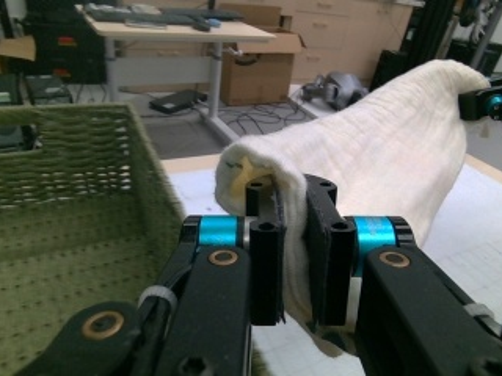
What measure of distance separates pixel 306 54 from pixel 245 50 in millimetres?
914

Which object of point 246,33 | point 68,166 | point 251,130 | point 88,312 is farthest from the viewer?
point 251,130

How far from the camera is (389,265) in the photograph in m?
0.067

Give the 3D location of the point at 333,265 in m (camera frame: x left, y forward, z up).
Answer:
(-0.019, 0.079, -0.018)

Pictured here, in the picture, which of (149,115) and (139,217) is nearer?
(139,217)

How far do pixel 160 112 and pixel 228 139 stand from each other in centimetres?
62.3

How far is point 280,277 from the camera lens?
0.083 metres

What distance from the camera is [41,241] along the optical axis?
339mm

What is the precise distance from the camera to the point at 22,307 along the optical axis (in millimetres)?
278

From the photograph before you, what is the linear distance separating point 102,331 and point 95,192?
38.7 centimetres

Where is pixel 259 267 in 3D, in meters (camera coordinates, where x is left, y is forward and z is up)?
(-0.002, 0.081, -0.019)

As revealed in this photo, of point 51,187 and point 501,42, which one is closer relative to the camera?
point 51,187

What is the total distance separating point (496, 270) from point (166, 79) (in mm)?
1852

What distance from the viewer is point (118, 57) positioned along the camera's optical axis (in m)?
1.779

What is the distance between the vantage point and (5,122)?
1.070ft

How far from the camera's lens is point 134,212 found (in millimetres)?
392

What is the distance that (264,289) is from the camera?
0.082 m
